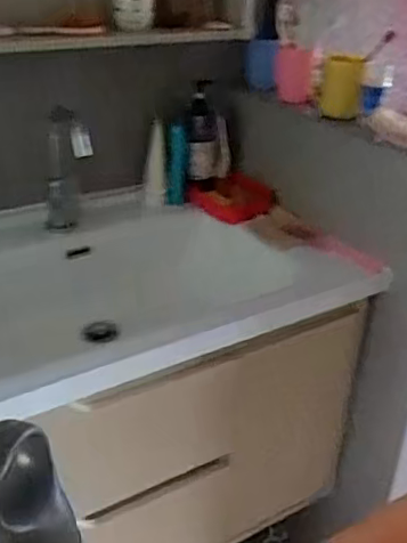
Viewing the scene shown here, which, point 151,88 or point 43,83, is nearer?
point 43,83

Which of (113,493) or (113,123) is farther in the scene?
(113,123)

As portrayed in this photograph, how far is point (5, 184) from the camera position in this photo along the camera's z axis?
1.207m

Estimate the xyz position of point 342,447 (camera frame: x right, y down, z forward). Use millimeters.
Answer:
(279, 354, 1314)

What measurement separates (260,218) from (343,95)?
27.9 centimetres

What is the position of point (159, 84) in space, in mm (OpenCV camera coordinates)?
(-81, -340, 1150)

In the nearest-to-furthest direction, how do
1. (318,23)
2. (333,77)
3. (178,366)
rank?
(178,366) < (333,77) < (318,23)

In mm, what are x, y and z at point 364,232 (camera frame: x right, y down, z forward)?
(357, -88, 1432)

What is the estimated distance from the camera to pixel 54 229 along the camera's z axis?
1190mm

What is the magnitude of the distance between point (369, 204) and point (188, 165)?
1.386 feet

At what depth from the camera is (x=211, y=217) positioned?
128.3cm

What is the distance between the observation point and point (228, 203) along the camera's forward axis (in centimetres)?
129.1

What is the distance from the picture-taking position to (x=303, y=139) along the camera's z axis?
130.1 cm

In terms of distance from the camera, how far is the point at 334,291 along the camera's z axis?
102.1cm

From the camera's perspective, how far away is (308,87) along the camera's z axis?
1.262 metres

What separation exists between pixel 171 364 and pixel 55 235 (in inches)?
16.64

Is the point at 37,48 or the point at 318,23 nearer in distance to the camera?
the point at 37,48

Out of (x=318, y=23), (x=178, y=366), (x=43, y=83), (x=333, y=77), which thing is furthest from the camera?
(x=318, y=23)

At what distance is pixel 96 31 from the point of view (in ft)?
3.404

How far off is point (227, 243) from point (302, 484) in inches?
19.53

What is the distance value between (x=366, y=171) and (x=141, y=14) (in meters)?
0.580

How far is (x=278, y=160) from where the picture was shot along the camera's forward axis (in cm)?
130.7

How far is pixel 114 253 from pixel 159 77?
0.338 meters
